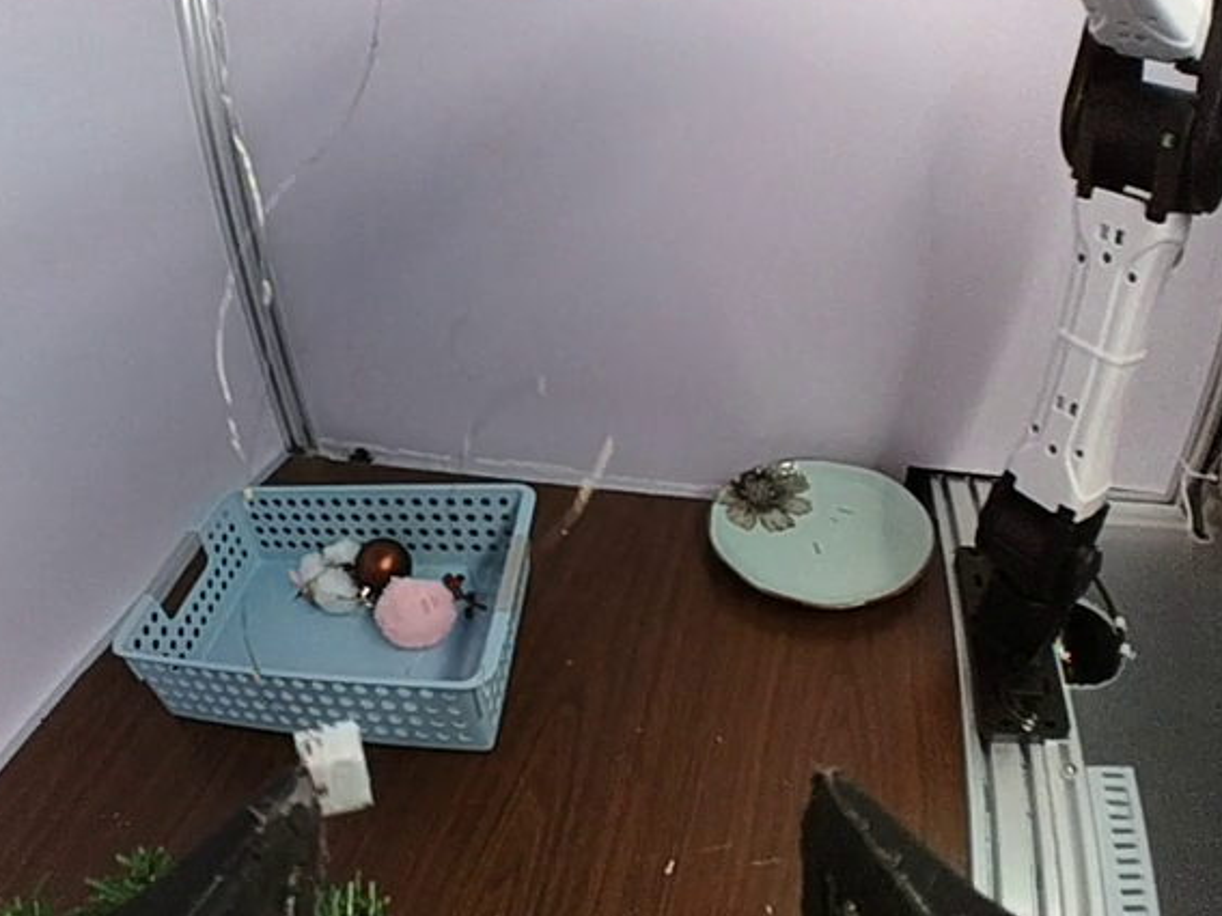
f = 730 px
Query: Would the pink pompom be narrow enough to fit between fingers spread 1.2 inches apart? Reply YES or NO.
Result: NO
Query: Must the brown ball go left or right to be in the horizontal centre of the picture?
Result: Right
